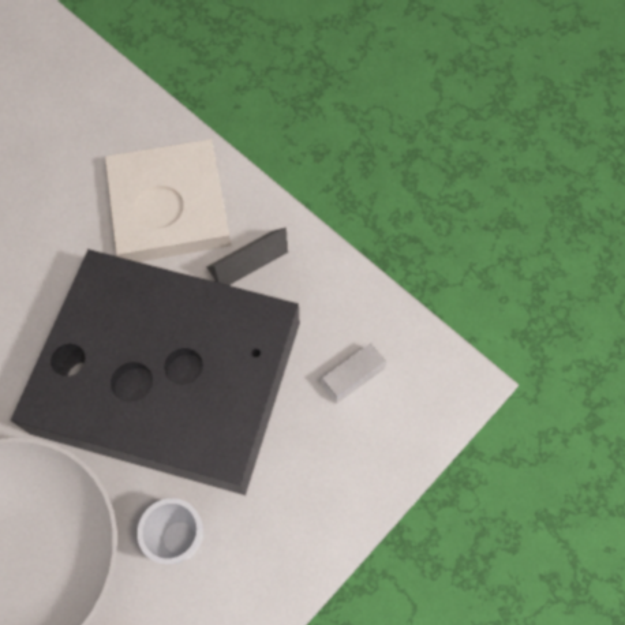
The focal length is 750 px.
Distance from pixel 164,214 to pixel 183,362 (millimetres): 151 mm
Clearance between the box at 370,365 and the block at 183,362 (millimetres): 33 mm
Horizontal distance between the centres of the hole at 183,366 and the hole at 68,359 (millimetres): 91 mm
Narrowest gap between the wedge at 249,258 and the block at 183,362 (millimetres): 12 mm
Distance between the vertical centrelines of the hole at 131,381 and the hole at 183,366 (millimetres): 42 mm
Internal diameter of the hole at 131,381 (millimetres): 33 mm
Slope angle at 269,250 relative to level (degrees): 90°
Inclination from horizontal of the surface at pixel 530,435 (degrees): 0°
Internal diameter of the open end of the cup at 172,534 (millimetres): 39 mm
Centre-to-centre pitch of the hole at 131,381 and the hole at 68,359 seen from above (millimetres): 55 mm
